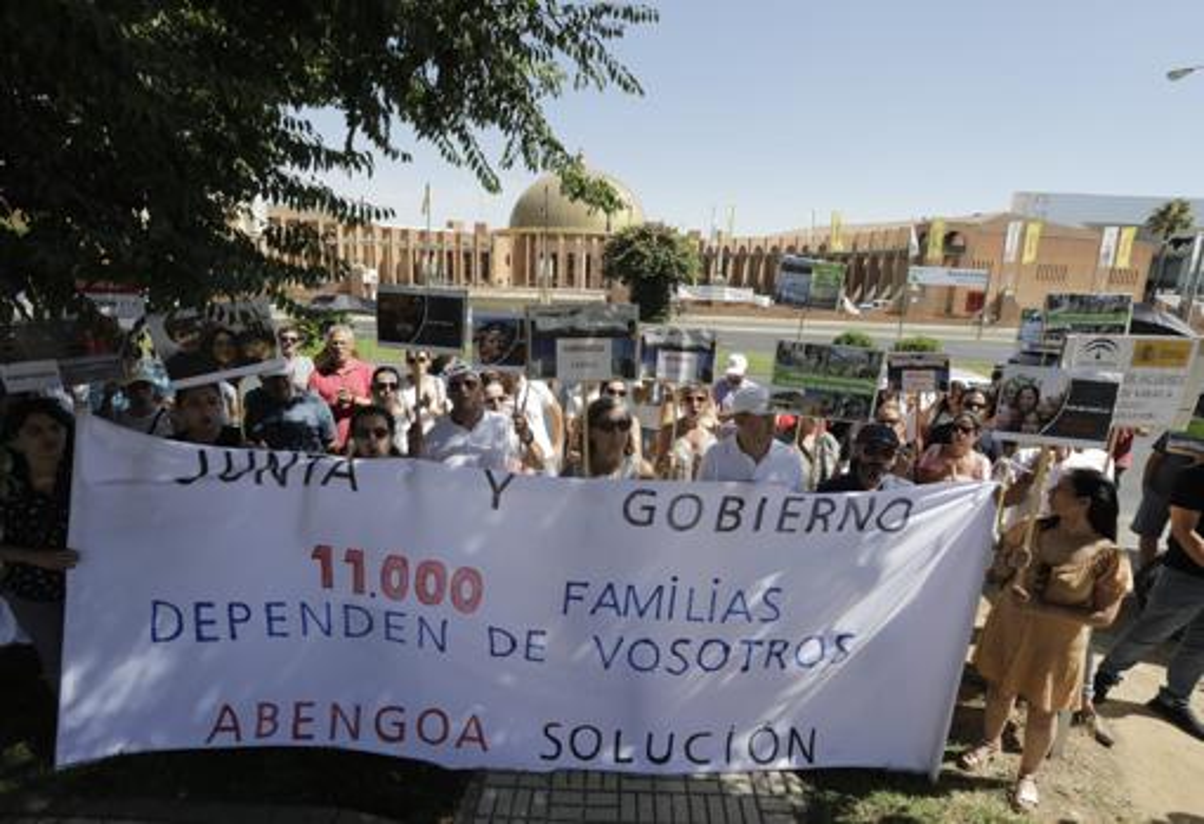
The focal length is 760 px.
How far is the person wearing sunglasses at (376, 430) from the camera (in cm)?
363.9
